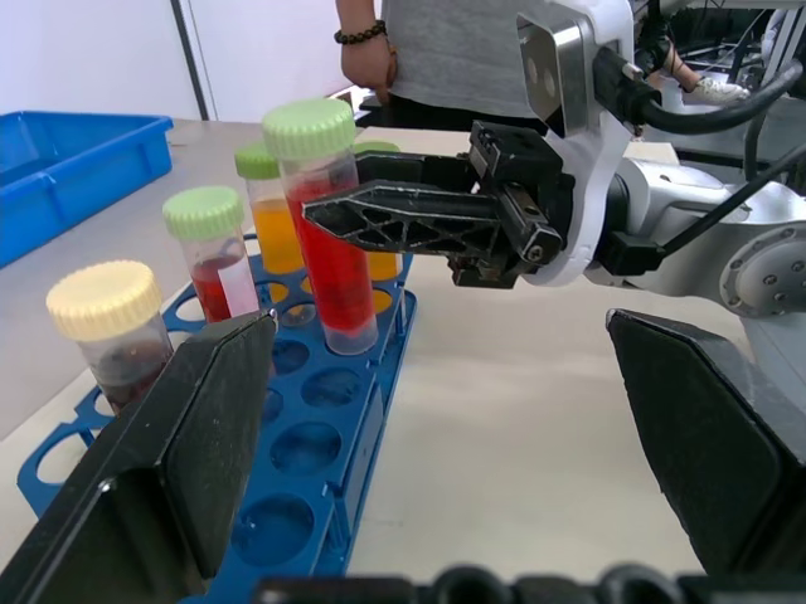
Input: How wide is the green cap at <205, 213>, for grasping purposes?
Output: 3.4 centimetres.
